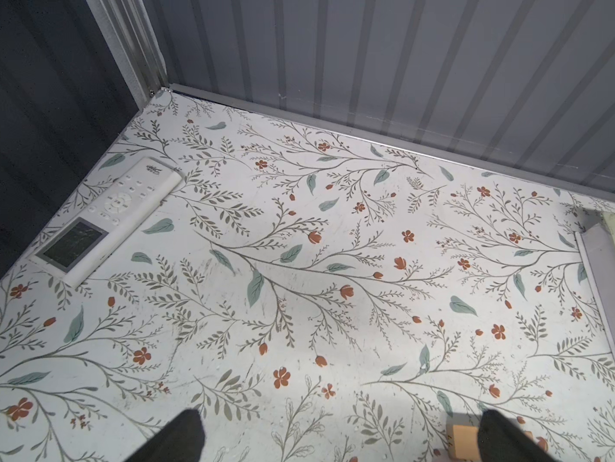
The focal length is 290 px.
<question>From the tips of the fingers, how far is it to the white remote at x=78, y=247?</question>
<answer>Around 32.8 cm.</answer>
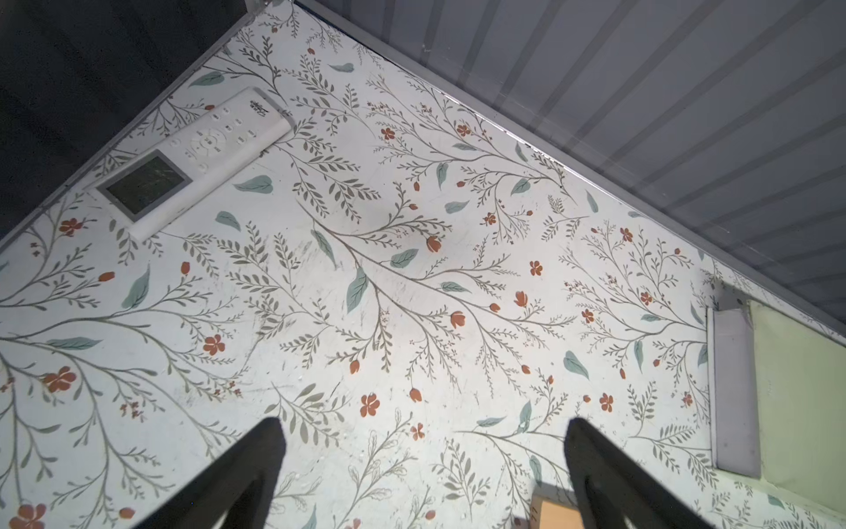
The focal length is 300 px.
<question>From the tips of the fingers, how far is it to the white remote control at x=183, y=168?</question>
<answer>Around 27.7 cm.</answer>
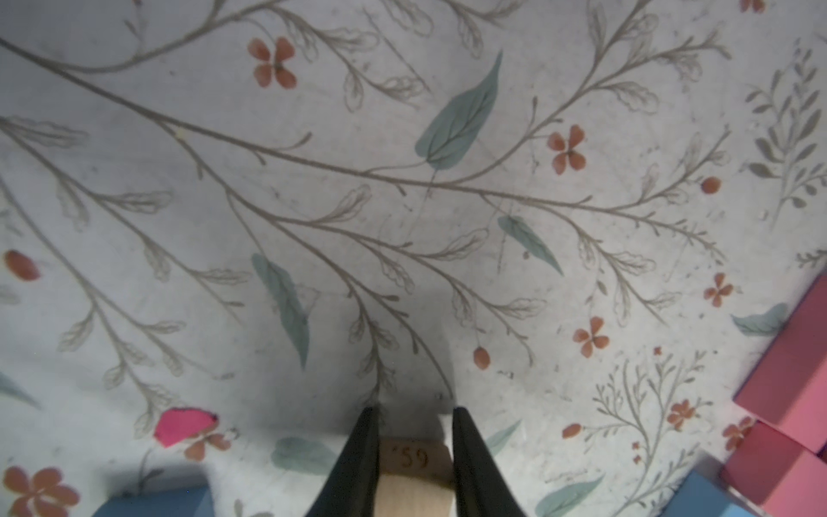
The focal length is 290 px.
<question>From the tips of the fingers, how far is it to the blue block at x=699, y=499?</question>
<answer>Around 12.8 cm.</answer>
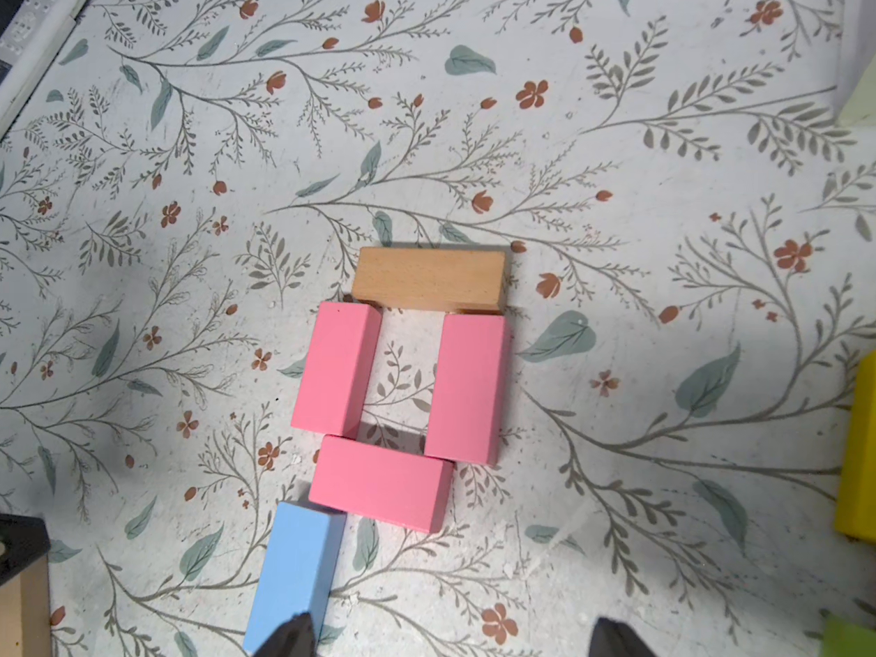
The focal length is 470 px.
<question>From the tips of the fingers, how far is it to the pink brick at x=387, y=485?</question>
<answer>Around 11.2 cm.</answer>
